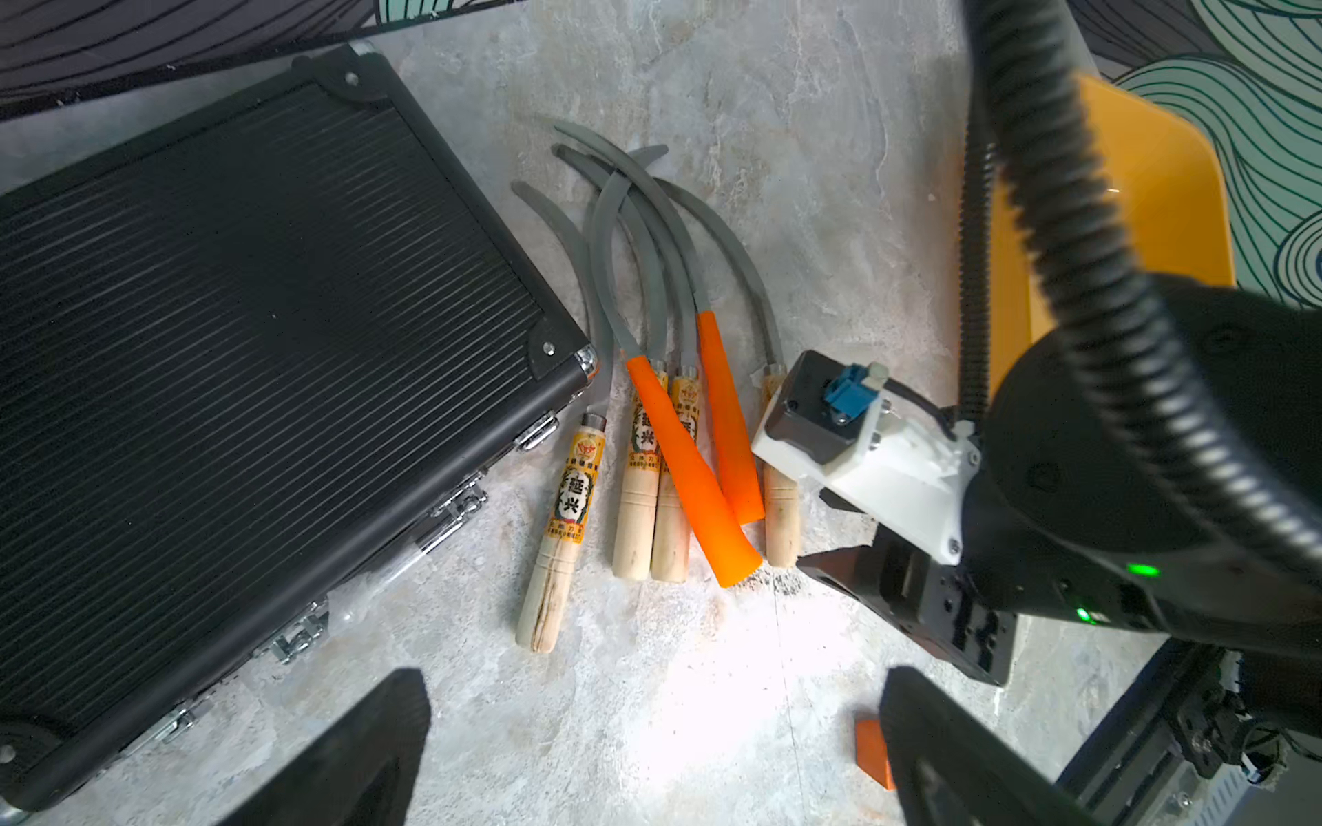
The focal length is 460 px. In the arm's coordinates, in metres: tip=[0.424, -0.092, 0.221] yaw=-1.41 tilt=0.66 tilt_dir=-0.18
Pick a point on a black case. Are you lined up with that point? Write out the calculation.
Black case: at (251, 345)
Where the gripper would land if lowered straight down: (572, 560)
Offset right in the image ~ -0.152 m
Offset up in the image ~ 0.100 m
Image right, in the arm's axes = (cos(yaw), sin(yaw)) = (cos(-1.41), sin(-1.41)) = (0.160, -0.987)
Image up, in the arm's axes = (-sin(yaw), cos(yaw)) = (0.987, 0.160)
Move = offset right * image right + offset up * image up = -0.152 * (0.160, -0.987) + 0.100 * (0.987, 0.160) = (0.074, 0.166) m
Target = tip + move = (0.424, -0.092) + (0.074, 0.166) = (0.498, 0.074) m
Distance to move = sqrt(0.074**2 + 0.166**2) = 0.182 m
Lined up (within 0.02 m)? 0.182 >= 0.02, so no
